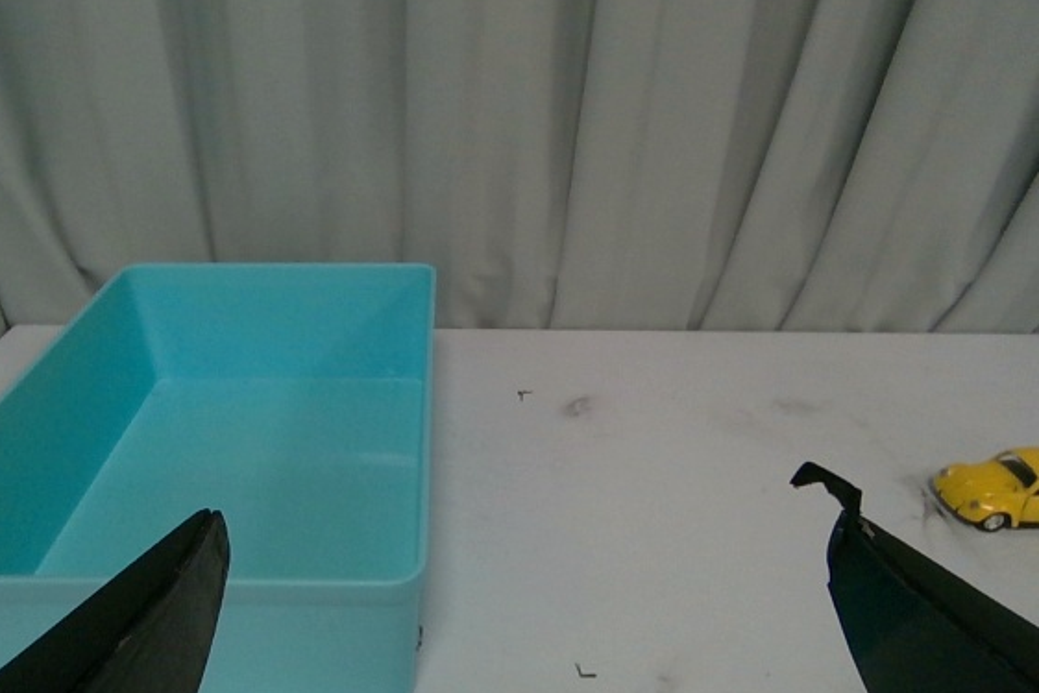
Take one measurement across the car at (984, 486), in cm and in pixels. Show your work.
Actual size ≈ 4.5 cm
Edges: (984, 461), (984, 531)
Size in the image = 531 - 461 = 70 px
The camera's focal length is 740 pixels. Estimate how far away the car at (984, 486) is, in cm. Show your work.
Depth = focal length · actual size / size in the image = 740 · 4.5 / 70 = 47.6 cm
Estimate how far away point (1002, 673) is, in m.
0.071
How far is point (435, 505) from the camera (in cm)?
48.6
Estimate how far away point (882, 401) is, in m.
0.608
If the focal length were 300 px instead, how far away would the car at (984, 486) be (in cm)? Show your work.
Depth = focal length · actual size / size in the image = 300 · 4.5 / 70 = 19.3 cm
